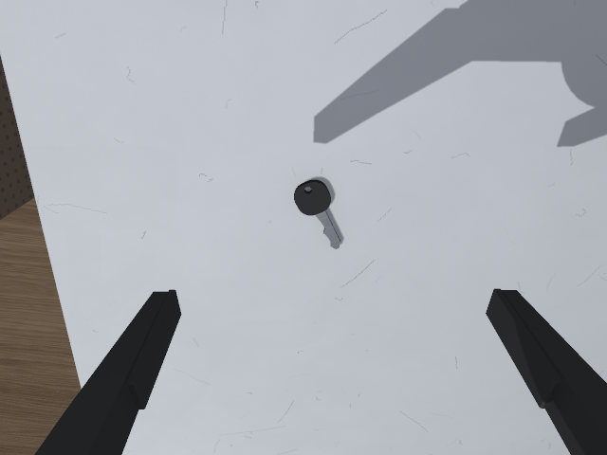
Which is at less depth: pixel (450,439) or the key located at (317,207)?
the key located at (317,207)

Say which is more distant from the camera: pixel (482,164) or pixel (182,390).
pixel (182,390)

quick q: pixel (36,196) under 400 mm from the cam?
yes

